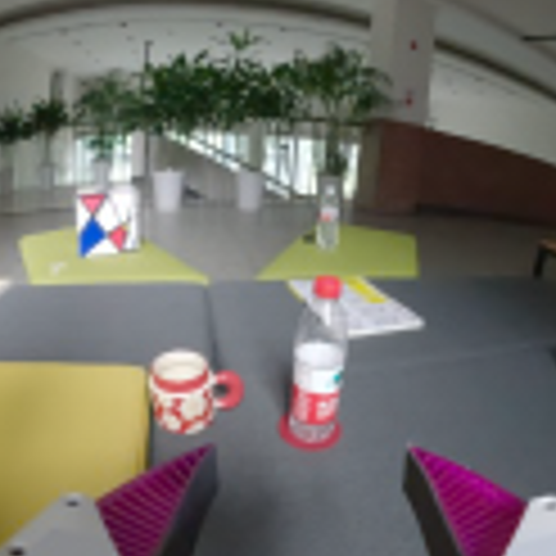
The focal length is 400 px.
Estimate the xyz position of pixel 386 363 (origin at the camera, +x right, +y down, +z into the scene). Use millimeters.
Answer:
(208, 165, 732)

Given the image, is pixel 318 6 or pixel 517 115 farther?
pixel 517 115

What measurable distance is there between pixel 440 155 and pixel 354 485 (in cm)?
541.3

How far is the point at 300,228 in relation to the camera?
3.642 m

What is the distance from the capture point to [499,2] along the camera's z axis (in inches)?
134.03

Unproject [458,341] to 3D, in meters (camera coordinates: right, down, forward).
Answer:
(0.416, 0.143, 0.840)

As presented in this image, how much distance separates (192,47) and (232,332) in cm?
835.8

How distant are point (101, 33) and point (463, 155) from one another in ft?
22.347

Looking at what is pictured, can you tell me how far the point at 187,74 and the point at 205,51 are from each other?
456mm

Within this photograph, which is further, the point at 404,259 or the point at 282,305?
the point at 404,259

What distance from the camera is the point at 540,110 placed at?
7.614 m

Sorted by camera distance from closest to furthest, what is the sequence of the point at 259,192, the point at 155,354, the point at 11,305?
the point at 155,354 → the point at 11,305 → the point at 259,192

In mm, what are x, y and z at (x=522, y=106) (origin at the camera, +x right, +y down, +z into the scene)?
(6135, -4582, 8047)

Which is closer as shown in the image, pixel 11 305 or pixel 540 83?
pixel 11 305

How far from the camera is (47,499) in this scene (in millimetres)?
331

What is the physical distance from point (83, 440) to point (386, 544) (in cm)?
38.6

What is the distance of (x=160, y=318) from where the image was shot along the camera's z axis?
85.8 centimetres

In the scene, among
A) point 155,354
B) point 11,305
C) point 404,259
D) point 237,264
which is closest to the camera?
point 155,354

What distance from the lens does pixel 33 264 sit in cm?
114.6

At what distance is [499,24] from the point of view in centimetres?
412.4

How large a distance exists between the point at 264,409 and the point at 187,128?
11.956ft

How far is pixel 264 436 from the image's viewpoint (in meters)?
0.523

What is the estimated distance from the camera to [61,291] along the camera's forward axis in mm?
953
